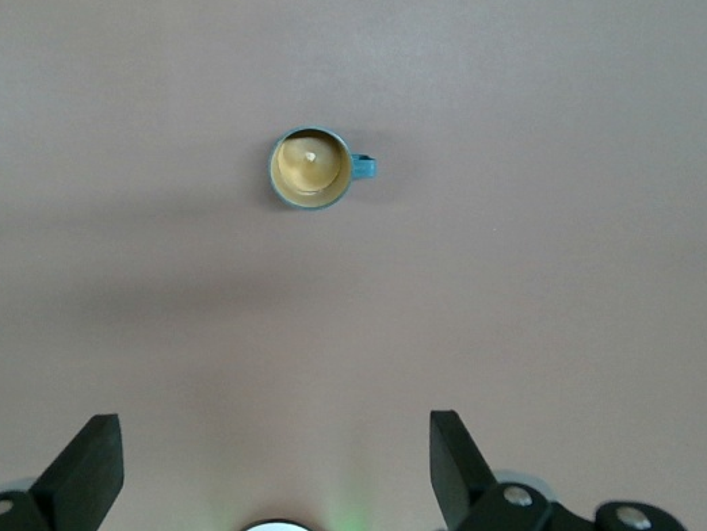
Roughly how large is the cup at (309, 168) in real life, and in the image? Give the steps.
Real size ≈ 9.4 cm
Edge pixels: (275, 193), (346, 143)
Size in pixels = √((346 - 275)² + (193 - 143)²) = 87 px
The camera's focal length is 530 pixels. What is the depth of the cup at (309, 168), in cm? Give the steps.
Depth = focal length · real size / size in pixels = 530 · 9.4 / 87 = 57.3 cm
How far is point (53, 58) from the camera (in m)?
0.577
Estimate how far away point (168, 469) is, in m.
0.685
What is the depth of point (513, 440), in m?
0.672
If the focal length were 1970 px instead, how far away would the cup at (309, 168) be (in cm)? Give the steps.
Depth = focal length · real size / size in pixels = 1970 · 9.4 / 87 = 212.9 cm
